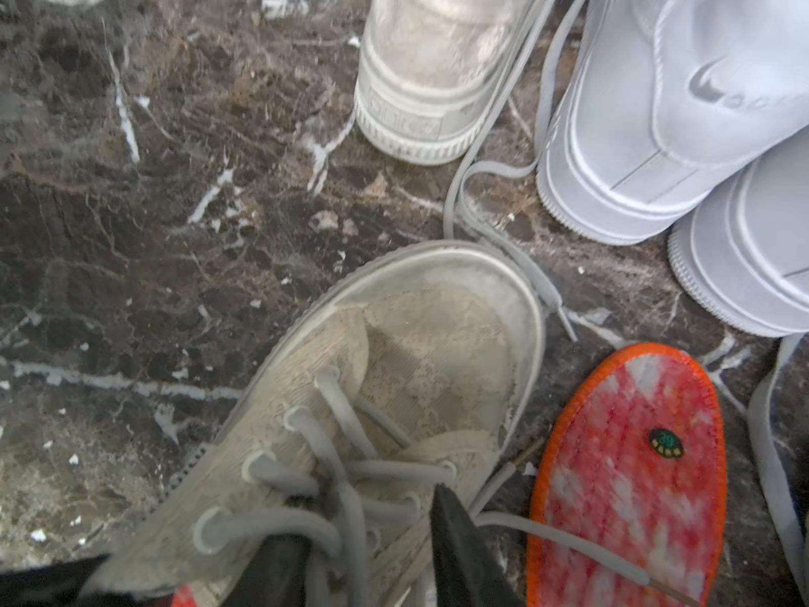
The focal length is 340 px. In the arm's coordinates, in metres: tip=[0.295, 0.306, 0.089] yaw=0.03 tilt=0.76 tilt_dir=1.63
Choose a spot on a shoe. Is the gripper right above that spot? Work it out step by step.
Shoe: pixel (764, 247)
Spot straight below the gripper: (369, 503)
Gap right in the image ~ 0.163 m
Gap up in the image ~ 0.087 m
Image right, in the arm's axes = (cos(yaw), sin(yaw)) = (cos(0.03), sin(0.03)) = (1.000, 0.030)
Image up, in the arm's axes = (-sin(yaw), cos(yaw)) = (-0.030, 1.000)
Move = gap right * image right + gap up * image up = 0.163 * (1.000, 0.030) + 0.087 * (-0.030, 1.000) = (0.160, 0.092) m
New position = tip + move = (0.295, 0.306) + (0.160, 0.092) = (0.455, 0.398) m
Length of the move = sqrt(0.160**2 + 0.092**2) = 0.185 m
Lined up (within 0.02 m)? 0.185 >= 0.02, so no
